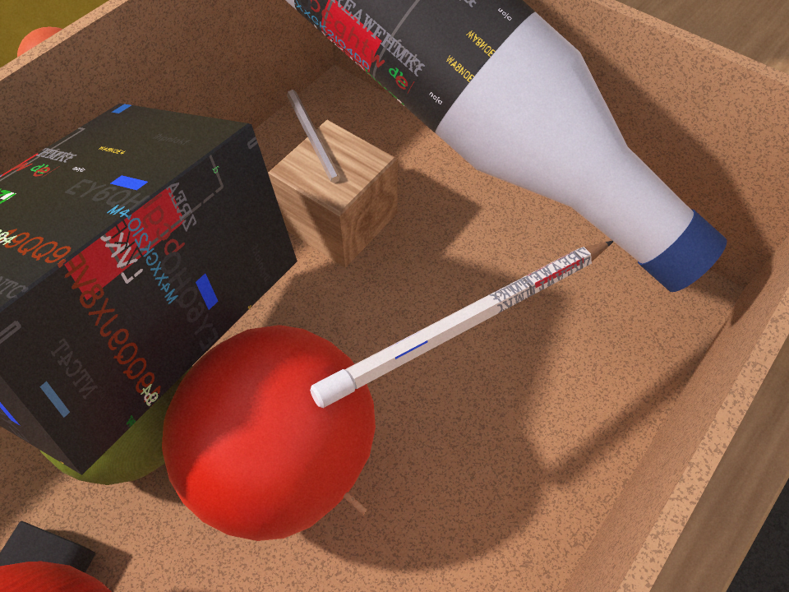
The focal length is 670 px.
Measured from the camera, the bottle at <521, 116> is 0.246m away.
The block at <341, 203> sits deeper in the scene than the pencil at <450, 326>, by 0.083m.
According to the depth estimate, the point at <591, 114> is 0.252m from the camera.
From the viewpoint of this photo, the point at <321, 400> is 0.225m away.
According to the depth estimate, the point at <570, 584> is 0.267m from the camera.
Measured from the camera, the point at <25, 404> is 0.194m away.
